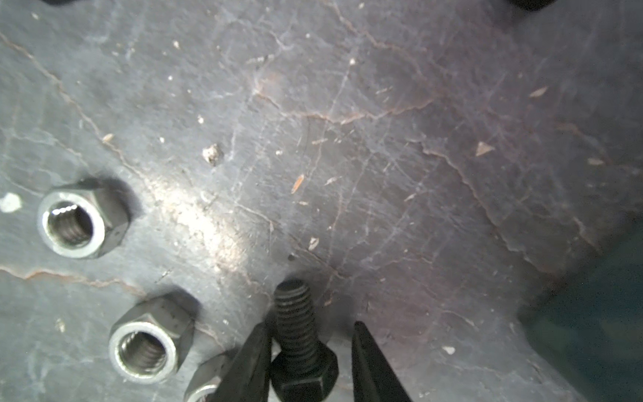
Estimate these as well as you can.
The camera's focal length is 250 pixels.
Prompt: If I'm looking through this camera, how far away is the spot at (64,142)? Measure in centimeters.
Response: 8.0

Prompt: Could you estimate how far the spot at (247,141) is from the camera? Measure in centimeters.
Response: 8.4

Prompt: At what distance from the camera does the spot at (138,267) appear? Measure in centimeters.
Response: 8.9

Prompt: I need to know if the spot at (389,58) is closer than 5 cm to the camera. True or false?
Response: False

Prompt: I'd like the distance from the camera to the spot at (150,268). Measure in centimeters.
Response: 9.0

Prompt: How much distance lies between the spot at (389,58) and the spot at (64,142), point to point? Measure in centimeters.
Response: 11.1

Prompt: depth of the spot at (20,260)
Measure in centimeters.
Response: 8.6

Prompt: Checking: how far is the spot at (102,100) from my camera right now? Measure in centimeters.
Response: 7.8

